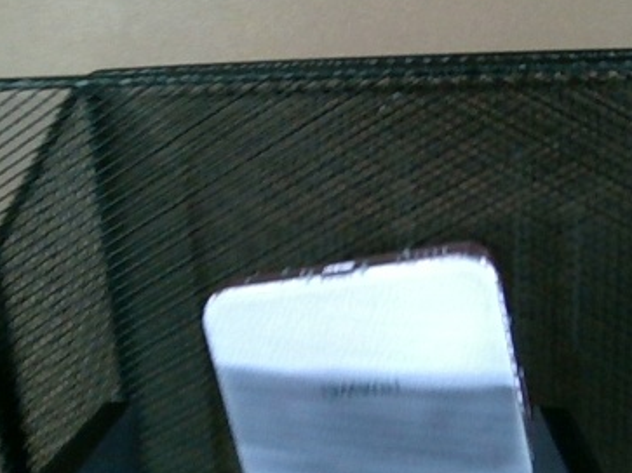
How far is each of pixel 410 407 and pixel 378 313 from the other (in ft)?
0.082

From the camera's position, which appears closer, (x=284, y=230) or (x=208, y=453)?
(x=284, y=230)

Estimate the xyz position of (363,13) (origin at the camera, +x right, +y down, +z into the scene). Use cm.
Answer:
(1.6, -7.5, 22.1)

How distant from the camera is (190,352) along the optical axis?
0.271 m

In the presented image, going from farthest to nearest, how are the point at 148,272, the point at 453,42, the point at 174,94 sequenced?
the point at 148,272 → the point at 174,94 → the point at 453,42

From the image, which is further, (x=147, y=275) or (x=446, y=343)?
(x=147, y=275)

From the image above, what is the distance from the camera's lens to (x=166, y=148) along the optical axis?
0.249 metres

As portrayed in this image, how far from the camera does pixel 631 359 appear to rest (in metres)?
0.232

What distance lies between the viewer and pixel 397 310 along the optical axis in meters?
0.159

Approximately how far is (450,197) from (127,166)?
0.387ft

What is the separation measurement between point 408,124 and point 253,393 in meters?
0.105

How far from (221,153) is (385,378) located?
11.5cm

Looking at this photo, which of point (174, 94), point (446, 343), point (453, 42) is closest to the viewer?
point (446, 343)

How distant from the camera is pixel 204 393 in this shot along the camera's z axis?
27.5 cm

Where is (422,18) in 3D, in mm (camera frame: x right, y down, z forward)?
(35, -73, 217)

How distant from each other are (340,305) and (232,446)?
14.0 cm

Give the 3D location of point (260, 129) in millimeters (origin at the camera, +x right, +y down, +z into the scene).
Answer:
(-19, -38, 239)

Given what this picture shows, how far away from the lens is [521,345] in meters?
0.240

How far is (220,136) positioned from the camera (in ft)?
0.798

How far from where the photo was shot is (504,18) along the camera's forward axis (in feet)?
0.693

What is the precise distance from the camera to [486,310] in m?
0.154

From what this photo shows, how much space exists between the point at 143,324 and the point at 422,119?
0.440 ft

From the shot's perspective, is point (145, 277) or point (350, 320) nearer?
point (350, 320)
